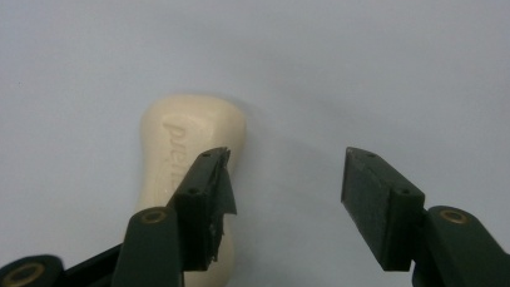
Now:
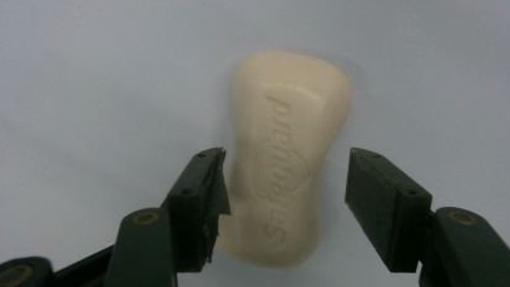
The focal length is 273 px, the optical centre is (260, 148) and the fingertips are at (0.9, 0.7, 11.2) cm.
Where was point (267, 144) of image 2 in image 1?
[166, 164]
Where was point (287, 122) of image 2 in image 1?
[183, 143]
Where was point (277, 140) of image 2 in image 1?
[175, 160]
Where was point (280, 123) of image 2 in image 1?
[176, 144]
